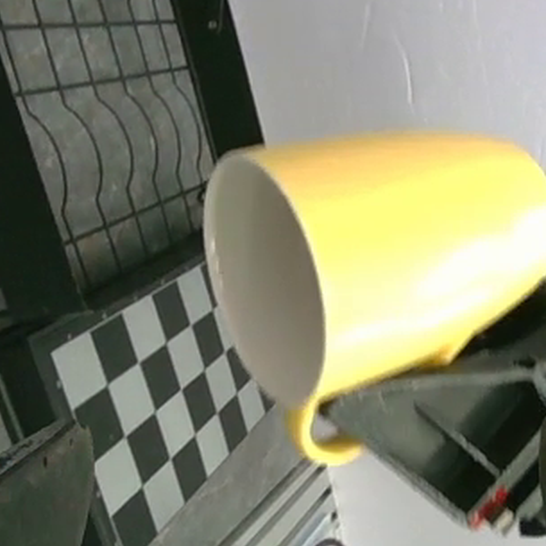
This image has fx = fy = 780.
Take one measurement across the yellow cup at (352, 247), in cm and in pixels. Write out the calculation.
Actual span ≈ 10.6 cm
Edge pixels: (238, 353), (472, 136)
Span in the image = √((472 - 238)² + (353 - 136)²) = 319 px
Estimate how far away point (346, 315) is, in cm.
21.4
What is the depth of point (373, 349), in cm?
22.6
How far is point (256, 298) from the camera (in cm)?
26.0
